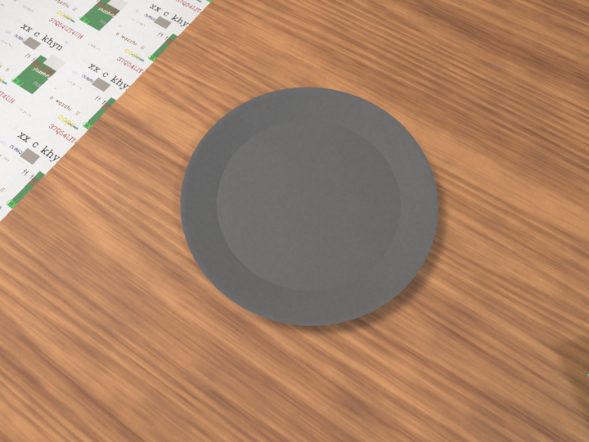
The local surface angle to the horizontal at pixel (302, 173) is 0°.
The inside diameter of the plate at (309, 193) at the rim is 0.26 m.
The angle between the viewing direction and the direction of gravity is 20°.
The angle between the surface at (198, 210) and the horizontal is 22°.
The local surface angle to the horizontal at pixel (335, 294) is 22°.
